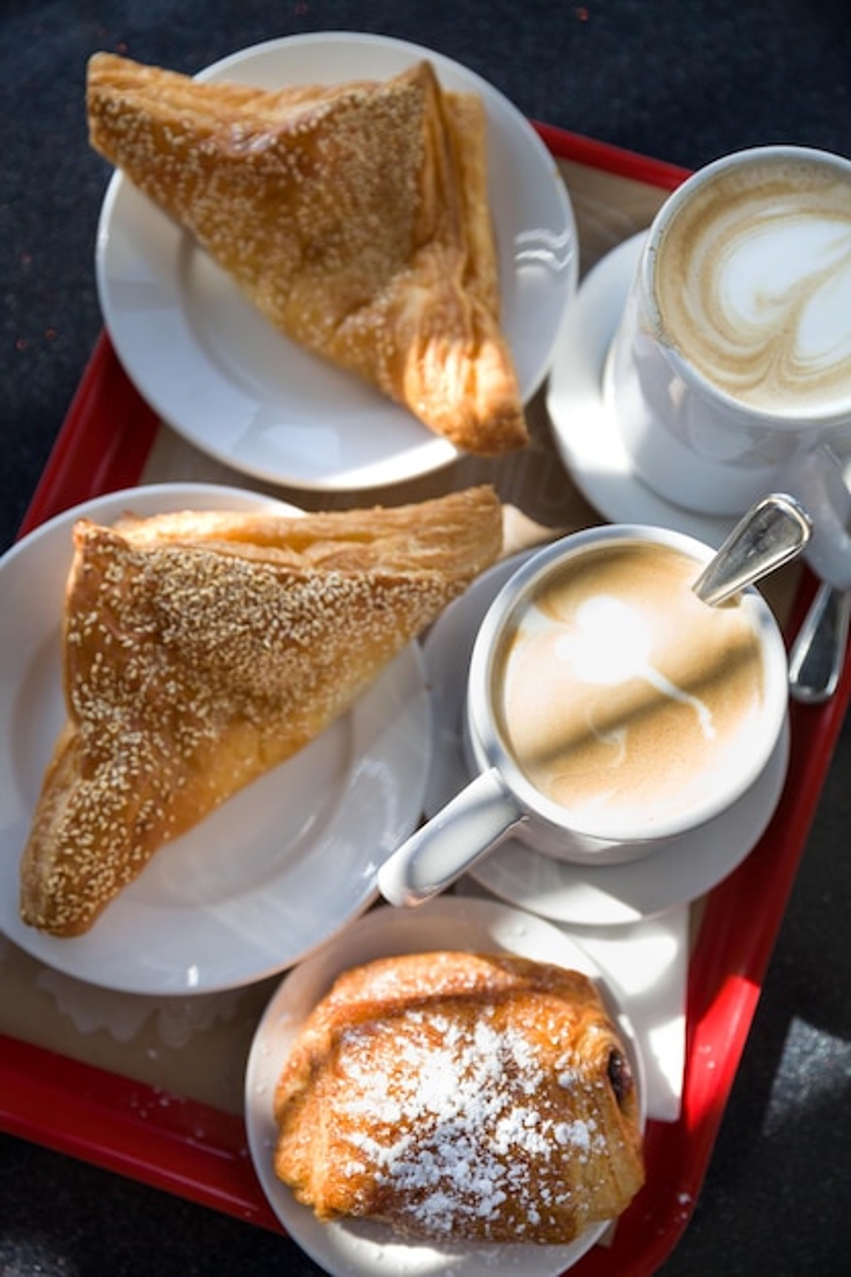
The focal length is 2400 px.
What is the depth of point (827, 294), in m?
0.708
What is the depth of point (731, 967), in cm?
79.9
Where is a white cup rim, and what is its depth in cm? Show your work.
Position in the image: (492, 729)
Edges: (476, 639), (774, 749)
Span in the image = sqrt((774 - 476)^2 + (749 - 639)^2) = 318 px
Physical span: about 9.2 cm
Distance from the camera = focal length * physical span / span in the image = 2400 * 9.2 / 318 = 69.4 cm
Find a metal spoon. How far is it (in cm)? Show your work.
Position in the image: (756, 547)
Edges: (701, 598), (803, 506)
Span in the image = sqrt((803 - 701)^2 + (598 - 506)^2) = 137 px
Physical span: about 3.9 cm
Distance from the camera = focal length * physical span / span in the image = 2400 * 3.9 / 137 = 68.3 cm
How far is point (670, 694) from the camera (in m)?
0.699
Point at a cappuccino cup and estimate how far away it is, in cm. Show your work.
Position in the image: (603, 708)
Edges: (390, 900), (754, 590)
Span in the image = sqrt((754 - 390)^2 + (900 - 590)^2) = 478 px
Physical span: about 13.9 cm
Distance from the camera = focal length * physical span / span in the image = 2400 * 13.9 / 478 = 69.8 cm
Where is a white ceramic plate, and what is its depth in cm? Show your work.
Position in the image: (268, 368)
Edges: (145, 396), (554, 164)
Span in the image = sqrt((554 - 145)^2 + (396 - 164)^2) = 470 px
Physical span: about 15.8 cm
Distance from the camera = focal length * physical span / span in the image = 2400 * 15.8 / 470 = 80.7 cm
